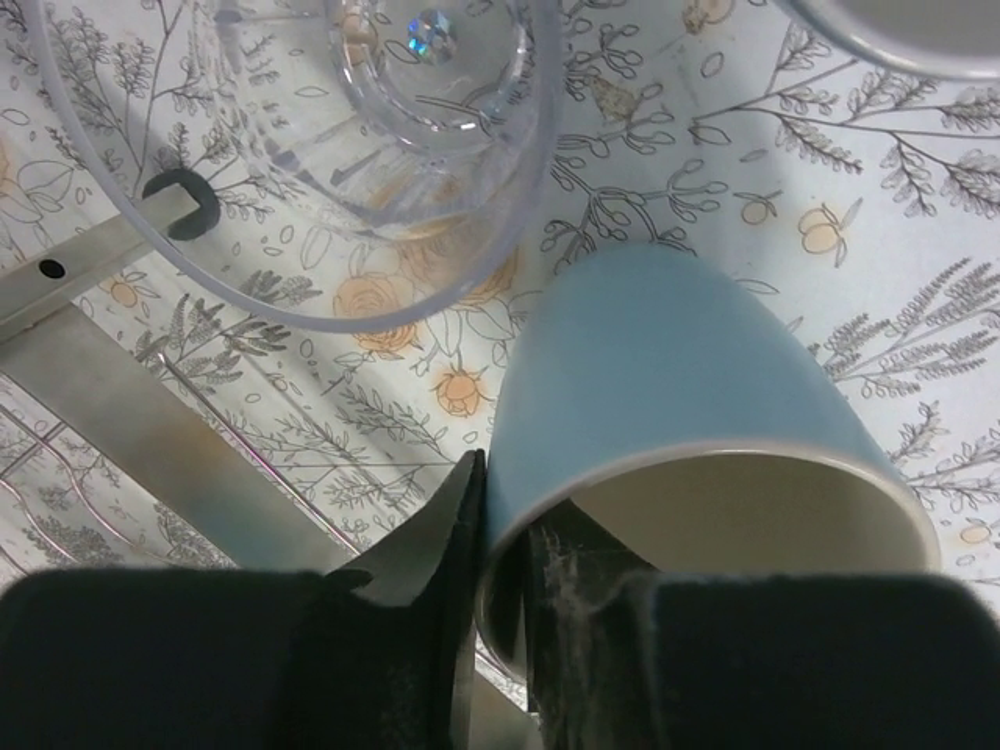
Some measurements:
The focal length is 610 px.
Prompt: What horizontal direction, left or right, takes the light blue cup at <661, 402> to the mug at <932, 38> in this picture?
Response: right

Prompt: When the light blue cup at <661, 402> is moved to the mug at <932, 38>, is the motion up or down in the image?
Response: up

